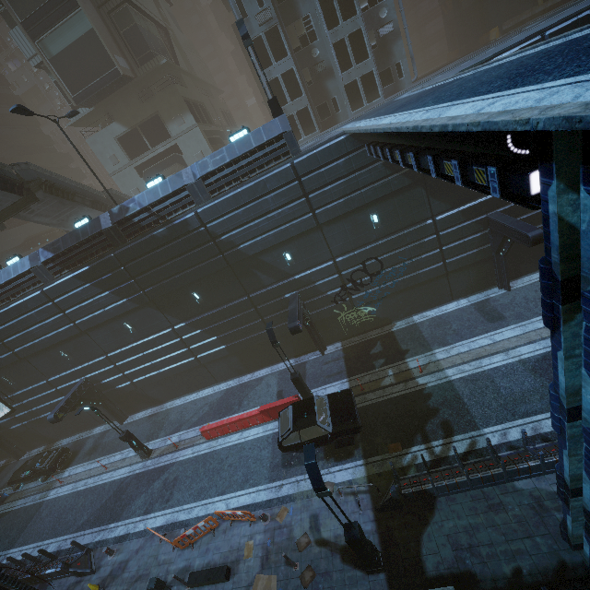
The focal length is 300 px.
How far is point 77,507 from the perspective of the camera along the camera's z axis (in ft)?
61.3

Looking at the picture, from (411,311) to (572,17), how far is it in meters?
15.4

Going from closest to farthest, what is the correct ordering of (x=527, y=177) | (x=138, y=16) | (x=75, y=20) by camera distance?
(x=527, y=177) → (x=75, y=20) → (x=138, y=16)

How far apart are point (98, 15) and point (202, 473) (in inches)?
1538

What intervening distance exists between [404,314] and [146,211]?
17.4 meters

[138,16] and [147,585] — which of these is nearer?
[147,585]

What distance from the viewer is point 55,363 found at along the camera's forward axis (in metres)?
22.4

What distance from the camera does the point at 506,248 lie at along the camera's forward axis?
1605 cm

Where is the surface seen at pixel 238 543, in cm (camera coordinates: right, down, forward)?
(-244, 1069, 1270)

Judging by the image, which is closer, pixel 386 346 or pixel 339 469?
pixel 339 469

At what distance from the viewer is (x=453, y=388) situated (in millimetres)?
14242

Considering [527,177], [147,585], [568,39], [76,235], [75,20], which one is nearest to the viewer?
[527,177]

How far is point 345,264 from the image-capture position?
17.9 metres

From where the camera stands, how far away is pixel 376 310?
64.6 ft

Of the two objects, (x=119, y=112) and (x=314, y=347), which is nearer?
(x=314, y=347)

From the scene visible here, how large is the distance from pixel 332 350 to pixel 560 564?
13.6 metres

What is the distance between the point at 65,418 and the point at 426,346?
2955 centimetres

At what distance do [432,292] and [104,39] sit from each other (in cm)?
3513

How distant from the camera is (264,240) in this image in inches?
680

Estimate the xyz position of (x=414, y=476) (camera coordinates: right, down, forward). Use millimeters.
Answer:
(4739, 7191, 11711)

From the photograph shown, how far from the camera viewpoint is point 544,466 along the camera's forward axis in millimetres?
9914

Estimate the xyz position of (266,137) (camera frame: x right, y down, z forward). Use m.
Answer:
(-1.45, -8.13, 15.26)

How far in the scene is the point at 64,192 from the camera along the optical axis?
22.1m
